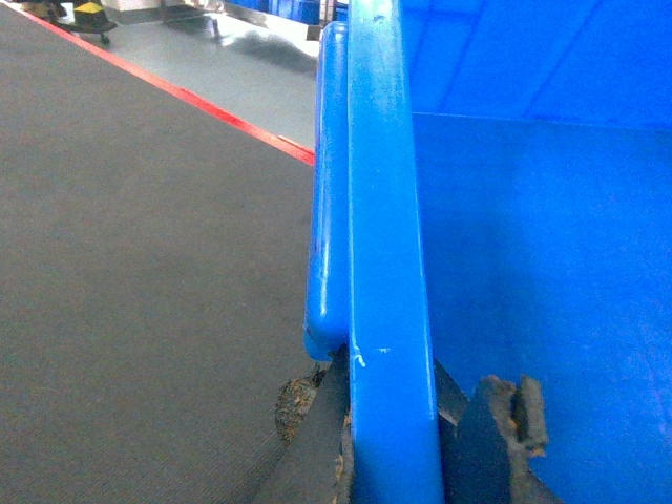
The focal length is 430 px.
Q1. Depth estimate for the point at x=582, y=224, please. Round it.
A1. About 11 in.

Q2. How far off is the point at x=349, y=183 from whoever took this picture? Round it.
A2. About 4 in.

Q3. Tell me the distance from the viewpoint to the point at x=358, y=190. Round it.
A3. About 3 in.

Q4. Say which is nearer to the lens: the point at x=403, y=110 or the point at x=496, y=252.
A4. The point at x=403, y=110.

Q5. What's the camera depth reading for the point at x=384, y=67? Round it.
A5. About 4 in.

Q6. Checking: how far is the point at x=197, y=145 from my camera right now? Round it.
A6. About 26 in.

